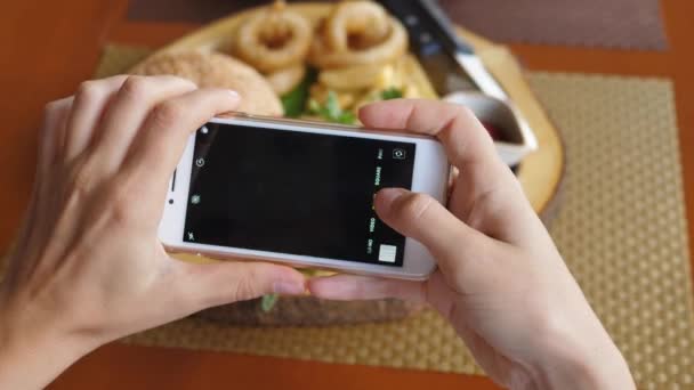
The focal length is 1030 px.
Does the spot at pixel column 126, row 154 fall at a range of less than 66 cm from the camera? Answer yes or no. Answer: yes
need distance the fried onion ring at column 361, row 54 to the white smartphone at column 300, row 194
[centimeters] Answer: roughly 19.4 cm
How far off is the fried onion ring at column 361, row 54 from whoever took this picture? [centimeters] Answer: roughly 68.7 cm
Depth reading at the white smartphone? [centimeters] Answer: roughly 52.1 cm
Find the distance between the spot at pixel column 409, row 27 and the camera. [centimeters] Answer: roughly 71.4 cm
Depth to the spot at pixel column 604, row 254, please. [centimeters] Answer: roughly 64.5 cm
